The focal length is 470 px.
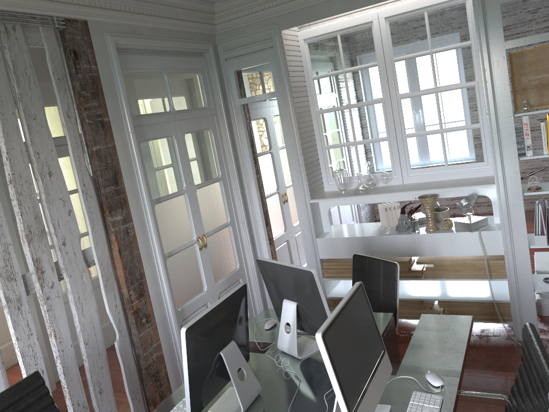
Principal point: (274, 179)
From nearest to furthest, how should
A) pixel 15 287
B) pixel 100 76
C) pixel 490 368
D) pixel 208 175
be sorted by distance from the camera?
1. pixel 15 287
2. pixel 100 76
3. pixel 490 368
4. pixel 208 175

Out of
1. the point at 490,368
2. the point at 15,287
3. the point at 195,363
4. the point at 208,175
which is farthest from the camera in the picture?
the point at 208,175

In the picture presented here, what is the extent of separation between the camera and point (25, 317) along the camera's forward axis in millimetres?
2508

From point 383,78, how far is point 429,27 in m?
0.52

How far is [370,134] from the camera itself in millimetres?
4147

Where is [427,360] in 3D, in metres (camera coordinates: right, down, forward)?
(0.71, 0.84, 2.22)

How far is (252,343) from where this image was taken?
2746mm

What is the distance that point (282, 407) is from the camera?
2061mm

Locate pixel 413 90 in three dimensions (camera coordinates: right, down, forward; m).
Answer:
(1.15, -0.73, 3.91)

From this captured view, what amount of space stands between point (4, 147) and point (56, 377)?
106 inches

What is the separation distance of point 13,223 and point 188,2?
2375 millimetres

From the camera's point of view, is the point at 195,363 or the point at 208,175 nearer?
the point at 195,363

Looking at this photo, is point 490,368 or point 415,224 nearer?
point 490,368

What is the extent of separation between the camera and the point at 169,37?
370cm

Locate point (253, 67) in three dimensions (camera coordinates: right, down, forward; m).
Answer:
(-0.19, -0.99, 4.19)

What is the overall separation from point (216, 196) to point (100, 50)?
1576 millimetres

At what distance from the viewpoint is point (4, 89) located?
2.53 m

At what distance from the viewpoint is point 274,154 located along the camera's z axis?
16.7ft

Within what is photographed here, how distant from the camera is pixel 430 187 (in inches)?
147

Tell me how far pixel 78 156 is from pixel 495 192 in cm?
298

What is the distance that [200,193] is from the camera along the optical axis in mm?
3936

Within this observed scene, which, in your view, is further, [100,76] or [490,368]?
[490,368]

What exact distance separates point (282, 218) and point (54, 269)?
280 cm
